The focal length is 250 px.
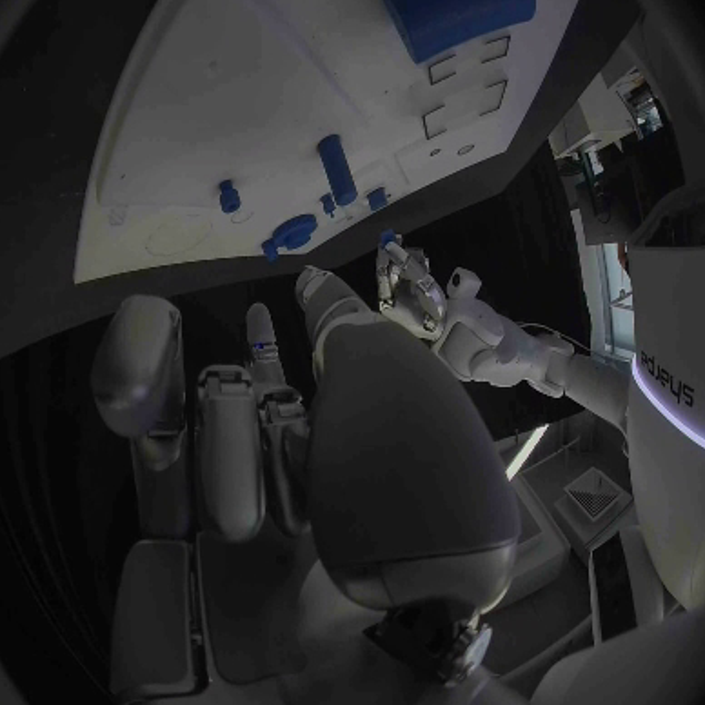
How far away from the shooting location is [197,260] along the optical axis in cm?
25.1

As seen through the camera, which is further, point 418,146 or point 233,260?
point 233,260

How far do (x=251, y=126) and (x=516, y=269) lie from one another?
4.454 feet

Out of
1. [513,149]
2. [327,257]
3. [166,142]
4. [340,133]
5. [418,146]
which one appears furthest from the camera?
[327,257]

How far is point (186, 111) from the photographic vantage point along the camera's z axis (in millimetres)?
67

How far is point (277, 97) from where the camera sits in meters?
0.09

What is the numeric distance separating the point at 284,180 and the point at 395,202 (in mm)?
287

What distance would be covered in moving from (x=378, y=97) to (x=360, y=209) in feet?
0.76

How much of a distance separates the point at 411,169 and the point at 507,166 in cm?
28.5

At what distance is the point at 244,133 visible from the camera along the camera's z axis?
99mm

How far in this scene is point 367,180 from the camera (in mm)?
250

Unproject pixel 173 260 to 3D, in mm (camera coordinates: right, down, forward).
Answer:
(-189, -81, 209)

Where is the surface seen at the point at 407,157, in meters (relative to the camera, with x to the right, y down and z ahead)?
(0.062, -0.163, 0.224)

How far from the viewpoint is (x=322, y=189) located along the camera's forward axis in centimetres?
24.1

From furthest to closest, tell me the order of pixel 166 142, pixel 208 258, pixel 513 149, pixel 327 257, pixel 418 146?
pixel 327 257 > pixel 513 149 > pixel 208 258 > pixel 418 146 > pixel 166 142

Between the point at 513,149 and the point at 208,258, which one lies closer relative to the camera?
the point at 208,258

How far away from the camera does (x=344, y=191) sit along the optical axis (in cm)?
14.4

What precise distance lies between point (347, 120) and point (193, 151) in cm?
9.4

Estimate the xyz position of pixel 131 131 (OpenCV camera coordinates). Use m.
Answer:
(-0.085, -0.073, 0.056)

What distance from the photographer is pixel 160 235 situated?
0.16 metres

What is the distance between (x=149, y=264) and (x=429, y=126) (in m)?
0.27

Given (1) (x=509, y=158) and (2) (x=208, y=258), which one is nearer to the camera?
(2) (x=208, y=258)

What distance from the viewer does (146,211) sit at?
0.396 feet
